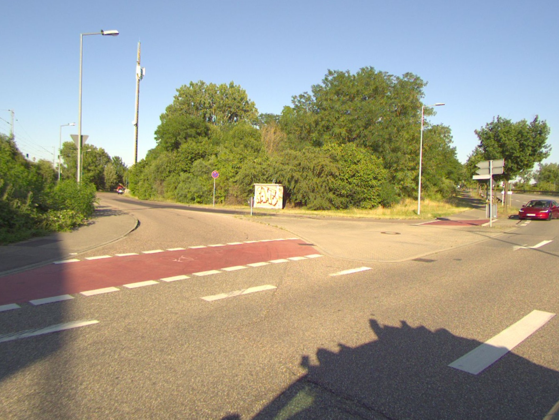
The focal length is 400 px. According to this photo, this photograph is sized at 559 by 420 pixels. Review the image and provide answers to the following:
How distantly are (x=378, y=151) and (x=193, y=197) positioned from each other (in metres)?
18.3

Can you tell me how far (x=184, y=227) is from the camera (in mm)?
15410

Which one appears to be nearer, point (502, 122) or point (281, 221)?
point (281, 221)

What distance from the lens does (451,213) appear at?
111ft

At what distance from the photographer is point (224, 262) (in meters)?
8.59

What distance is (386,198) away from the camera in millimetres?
35713

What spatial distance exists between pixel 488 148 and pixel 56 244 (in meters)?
38.2

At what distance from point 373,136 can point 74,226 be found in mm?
31839

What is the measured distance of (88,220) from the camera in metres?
14.7

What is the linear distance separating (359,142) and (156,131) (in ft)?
83.7

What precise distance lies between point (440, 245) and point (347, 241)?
9.11 feet

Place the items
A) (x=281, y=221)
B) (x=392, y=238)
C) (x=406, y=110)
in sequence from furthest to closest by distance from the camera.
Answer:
(x=406, y=110) → (x=281, y=221) → (x=392, y=238)

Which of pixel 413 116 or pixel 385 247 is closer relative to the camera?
pixel 385 247

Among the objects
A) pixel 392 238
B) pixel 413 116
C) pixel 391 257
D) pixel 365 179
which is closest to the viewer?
pixel 391 257

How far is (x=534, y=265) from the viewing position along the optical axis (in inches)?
378

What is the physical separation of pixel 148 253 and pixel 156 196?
118 ft

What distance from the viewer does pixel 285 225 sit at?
18.1 metres

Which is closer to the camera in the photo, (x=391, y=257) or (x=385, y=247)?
(x=391, y=257)

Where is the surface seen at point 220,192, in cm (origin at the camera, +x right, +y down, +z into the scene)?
(-574, -160, 3858)

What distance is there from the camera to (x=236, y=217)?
22.0m

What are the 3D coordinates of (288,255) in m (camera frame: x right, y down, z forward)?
(0.21, 1.06, 9.77)

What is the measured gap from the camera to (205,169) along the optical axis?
40.2 m

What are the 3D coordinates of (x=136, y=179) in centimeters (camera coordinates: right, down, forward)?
(-2101, -432, 5748)
